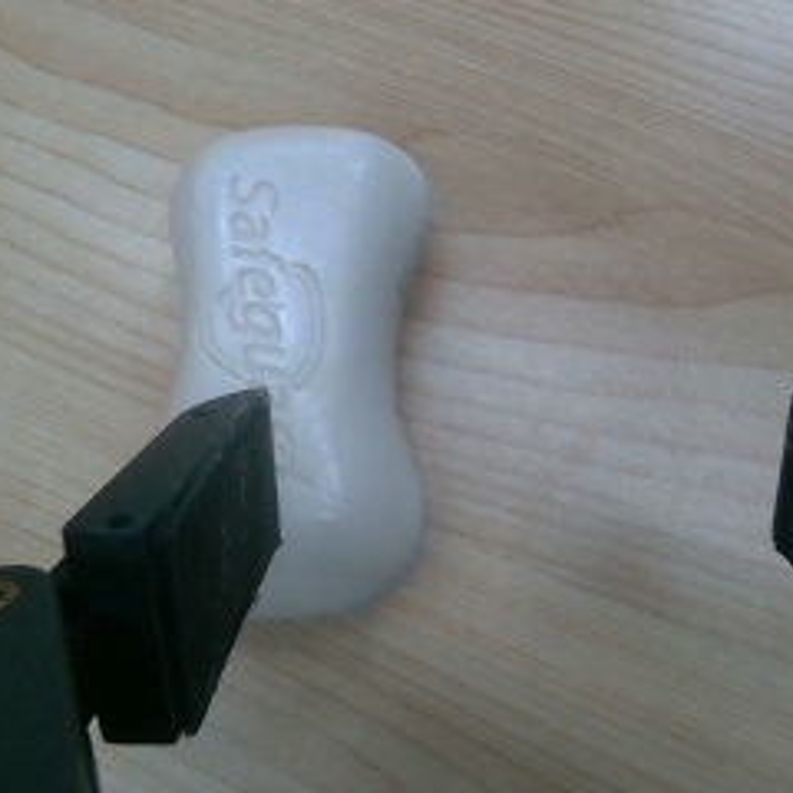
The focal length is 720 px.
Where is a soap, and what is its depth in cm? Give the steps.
Pixel: (299, 203)
Opposite edges: (294, 616), (301, 127)
Size in the image = sqrt((301 - 294)**2 + (616 - 127)**2) = 489 px
Actual size ~ 9.0 cm
Depth = focal length * actual size / size in the image = 720 * 9.0 / 489 = 13.3 cm
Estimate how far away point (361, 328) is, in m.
0.125
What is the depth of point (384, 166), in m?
0.136
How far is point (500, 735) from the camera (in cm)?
13.3
